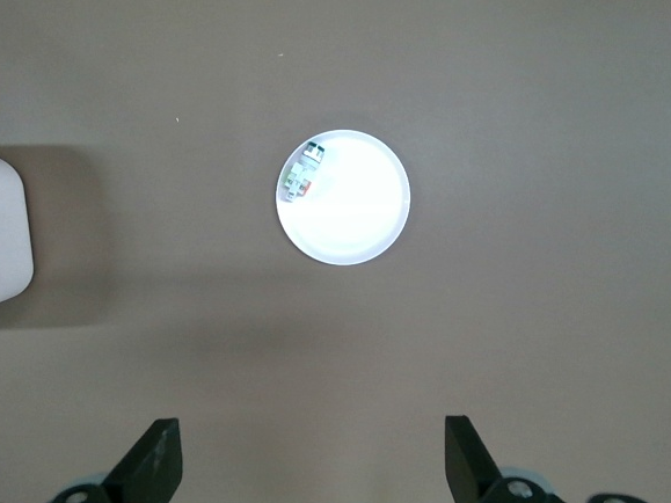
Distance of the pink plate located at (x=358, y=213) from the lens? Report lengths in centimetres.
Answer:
63.4 centimetres or so.
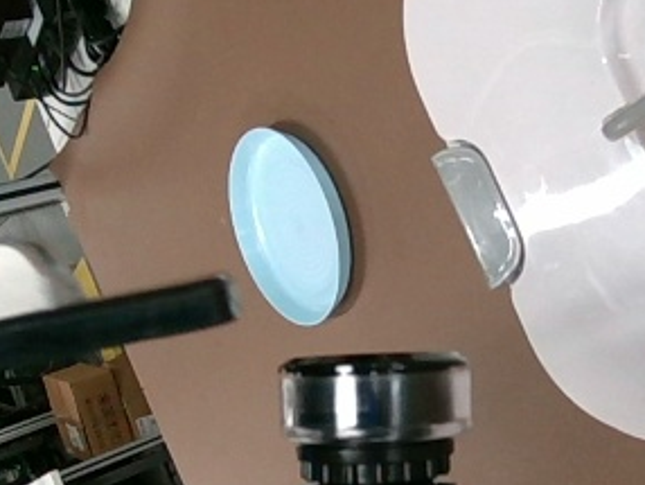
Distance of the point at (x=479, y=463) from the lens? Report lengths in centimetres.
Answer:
68.6 centimetres or so.
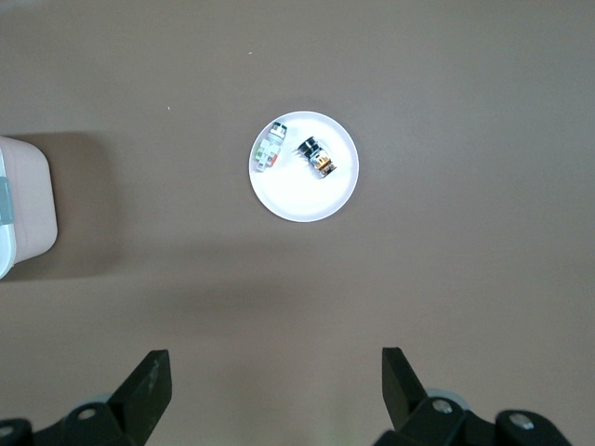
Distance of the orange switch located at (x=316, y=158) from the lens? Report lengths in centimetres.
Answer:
59.3 centimetres or so.
